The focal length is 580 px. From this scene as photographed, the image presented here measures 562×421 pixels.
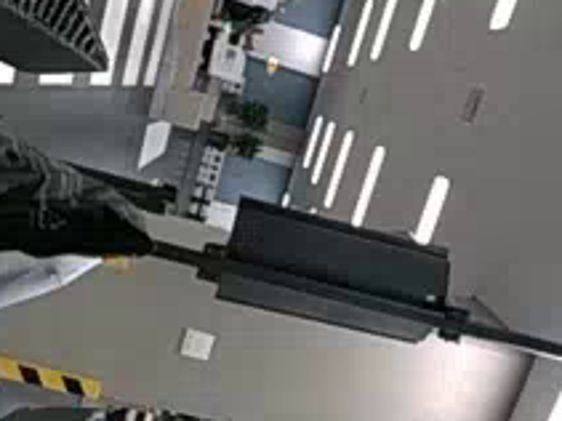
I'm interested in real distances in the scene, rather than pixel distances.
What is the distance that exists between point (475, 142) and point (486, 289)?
116.3cm

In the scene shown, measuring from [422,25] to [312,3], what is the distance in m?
4.85

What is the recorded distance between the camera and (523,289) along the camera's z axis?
2806 millimetres

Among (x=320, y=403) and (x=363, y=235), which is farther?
(x=320, y=403)

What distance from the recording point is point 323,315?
181.0 centimetres

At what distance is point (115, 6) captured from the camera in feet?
12.92

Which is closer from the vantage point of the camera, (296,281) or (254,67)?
(296,281)

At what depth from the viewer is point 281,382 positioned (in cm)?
248.9

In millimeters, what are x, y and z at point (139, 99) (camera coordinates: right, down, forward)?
(-1296, -1019, 5485)

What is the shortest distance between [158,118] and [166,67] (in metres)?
0.55

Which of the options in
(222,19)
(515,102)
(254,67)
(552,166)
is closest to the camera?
(552,166)

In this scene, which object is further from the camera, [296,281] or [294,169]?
[294,169]

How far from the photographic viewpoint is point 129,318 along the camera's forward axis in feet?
7.86

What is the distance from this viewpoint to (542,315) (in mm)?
2594

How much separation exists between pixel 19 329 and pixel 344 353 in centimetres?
134.7

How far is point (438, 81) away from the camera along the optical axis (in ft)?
16.54

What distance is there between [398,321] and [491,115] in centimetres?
243.1

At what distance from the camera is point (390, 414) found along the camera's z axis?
2.56 m

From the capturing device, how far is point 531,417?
2.44 m

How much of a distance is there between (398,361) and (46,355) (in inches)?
58.66

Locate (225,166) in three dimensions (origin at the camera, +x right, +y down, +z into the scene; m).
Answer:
(-1.040, -0.823, 11.092)

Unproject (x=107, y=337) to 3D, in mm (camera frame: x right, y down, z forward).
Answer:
(-712, 526, 2407)

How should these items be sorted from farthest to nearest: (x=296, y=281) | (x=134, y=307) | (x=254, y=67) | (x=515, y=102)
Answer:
(x=254, y=67), (x=515, y=102), (x=134, y=307), (x=296, y=281)
